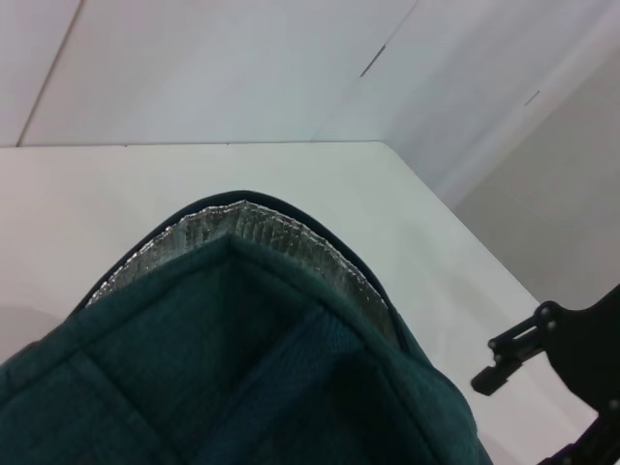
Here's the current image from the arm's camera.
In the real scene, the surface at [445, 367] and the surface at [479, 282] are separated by 9.1 inches, point to point.
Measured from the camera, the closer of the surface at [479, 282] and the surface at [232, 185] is the surface at [232, 185].
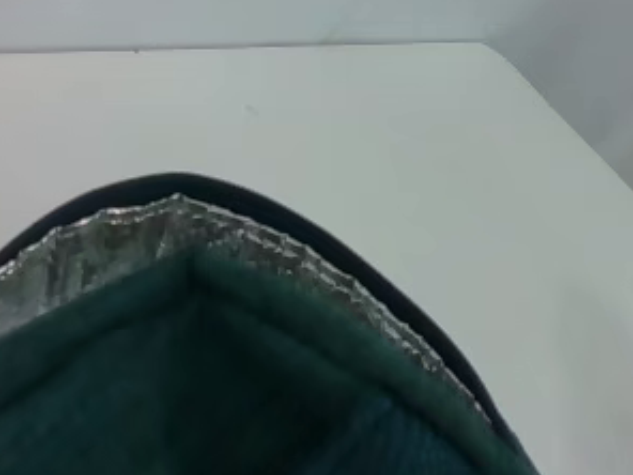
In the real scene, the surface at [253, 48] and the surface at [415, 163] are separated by 4.3 inches, point to point.
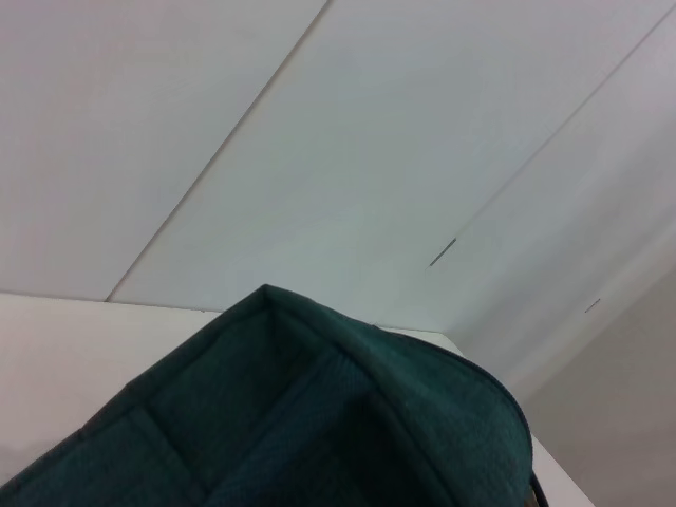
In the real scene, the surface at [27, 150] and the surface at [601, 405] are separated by 57.6 inches, point to point.
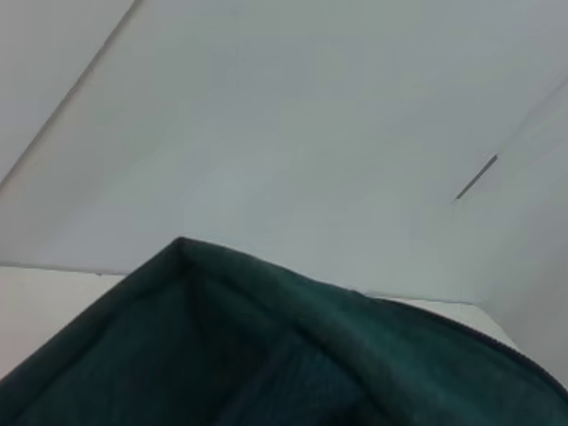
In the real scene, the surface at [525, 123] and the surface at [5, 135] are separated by 15.8 inches, point to point.
